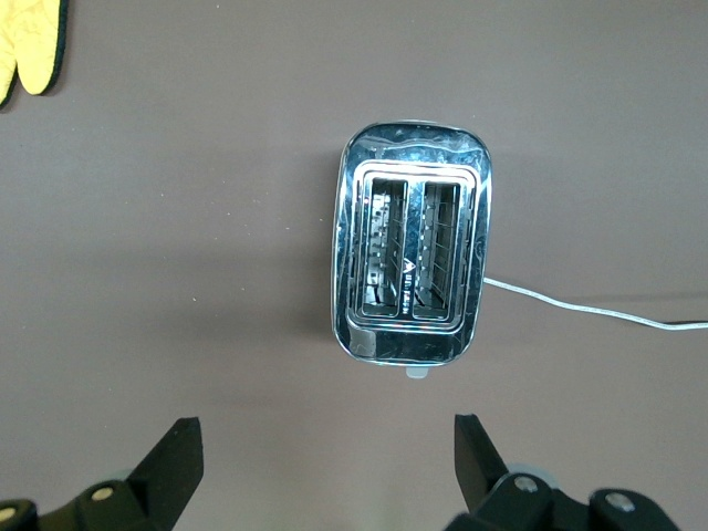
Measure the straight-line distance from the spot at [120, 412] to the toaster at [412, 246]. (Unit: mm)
Roughly 532 mm.

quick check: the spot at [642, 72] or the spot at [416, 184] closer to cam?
The spot at [416, 184].

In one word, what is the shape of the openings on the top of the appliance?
Rectangular

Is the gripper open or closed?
The gripper is open.

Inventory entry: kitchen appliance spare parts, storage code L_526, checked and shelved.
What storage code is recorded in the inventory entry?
L_526

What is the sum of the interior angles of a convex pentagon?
The interior angles of a convex pentagon sum to 540 degrees.

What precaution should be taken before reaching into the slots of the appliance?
It should be unplugged and allowed to cool completely before anything is placed inside the slots.

